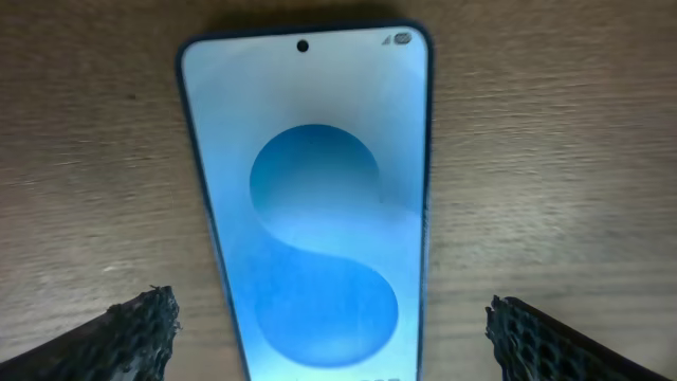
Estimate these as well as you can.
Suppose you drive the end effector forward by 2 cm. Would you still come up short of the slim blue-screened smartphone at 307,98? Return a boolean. true
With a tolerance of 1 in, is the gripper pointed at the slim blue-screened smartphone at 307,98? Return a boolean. false
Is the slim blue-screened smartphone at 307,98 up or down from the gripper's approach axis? up
